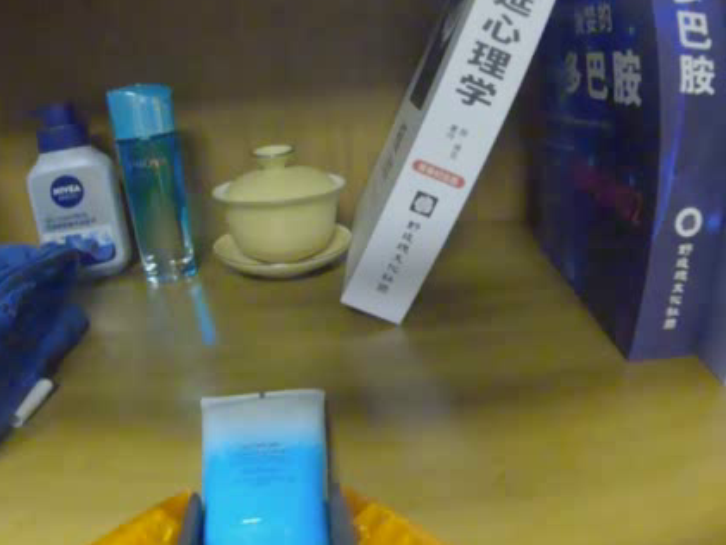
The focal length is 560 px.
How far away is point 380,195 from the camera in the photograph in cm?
30.7

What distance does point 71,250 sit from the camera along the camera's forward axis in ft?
0.971

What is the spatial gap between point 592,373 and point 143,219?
28.1cm

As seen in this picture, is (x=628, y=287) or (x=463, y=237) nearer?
(x=628, y=287)

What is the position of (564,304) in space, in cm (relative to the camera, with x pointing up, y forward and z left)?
(-1.9, 29.3, -11.0)

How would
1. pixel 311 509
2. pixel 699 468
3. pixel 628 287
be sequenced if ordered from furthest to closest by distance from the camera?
pixel 628 287 → pixel 699 468 → pixel 311 509

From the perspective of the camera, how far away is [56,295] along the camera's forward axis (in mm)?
265

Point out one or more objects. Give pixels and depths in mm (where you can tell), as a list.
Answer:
- saucer (281, 268): 338 mm
- blue tube (264, 502): 129 mm
- slim clear blue bottle (152, 180)
- wooden table (533, 452): 182 mm
- blue cap (61, 130): 329 mm

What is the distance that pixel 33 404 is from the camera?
209 mm

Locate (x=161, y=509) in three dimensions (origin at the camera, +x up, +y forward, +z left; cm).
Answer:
(-7.0, 12.6, 5.0)

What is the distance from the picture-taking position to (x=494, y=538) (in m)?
0.146

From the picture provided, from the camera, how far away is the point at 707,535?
0.132 metres

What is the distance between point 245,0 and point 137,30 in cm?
8.6

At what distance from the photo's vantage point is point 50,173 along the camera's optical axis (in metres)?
0.332

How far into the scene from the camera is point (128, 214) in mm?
383

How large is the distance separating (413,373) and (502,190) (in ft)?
0.800

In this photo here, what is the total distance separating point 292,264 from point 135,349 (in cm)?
11.5
